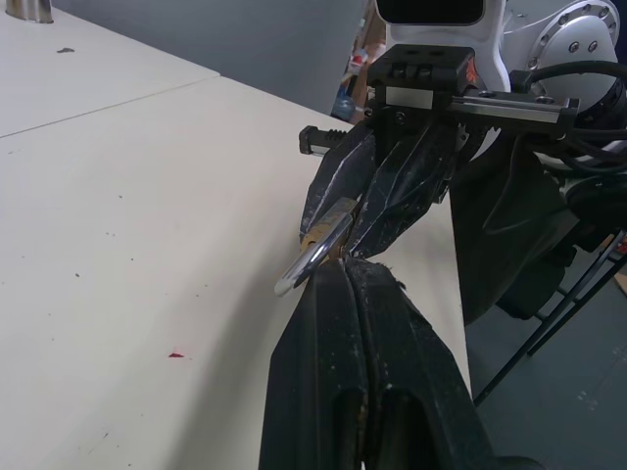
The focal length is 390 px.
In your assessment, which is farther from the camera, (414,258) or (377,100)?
(414,258)

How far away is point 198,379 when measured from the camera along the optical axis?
177 millimetres

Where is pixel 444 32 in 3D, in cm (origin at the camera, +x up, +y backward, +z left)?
(7.7, -14.4, -4.9)

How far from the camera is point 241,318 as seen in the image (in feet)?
0.704

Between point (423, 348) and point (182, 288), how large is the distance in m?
0.181

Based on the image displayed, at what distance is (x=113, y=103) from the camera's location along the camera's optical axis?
0.381 meters

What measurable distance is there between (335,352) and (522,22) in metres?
0.227

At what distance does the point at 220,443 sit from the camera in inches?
6.15

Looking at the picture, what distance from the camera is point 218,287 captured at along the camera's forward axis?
0.229m

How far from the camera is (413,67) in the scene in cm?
13.6

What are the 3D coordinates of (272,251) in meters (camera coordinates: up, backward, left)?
(-0.010, -0.272, 0.029)

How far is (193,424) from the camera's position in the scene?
16.0 centimetres

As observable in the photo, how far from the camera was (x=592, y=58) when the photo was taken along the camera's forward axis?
0.206 meters

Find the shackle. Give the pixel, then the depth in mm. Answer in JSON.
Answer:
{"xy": [309, 258], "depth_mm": 100}

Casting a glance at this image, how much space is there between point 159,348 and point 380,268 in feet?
0.455

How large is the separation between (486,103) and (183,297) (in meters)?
0.175

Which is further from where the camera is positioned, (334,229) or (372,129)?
(372,129)
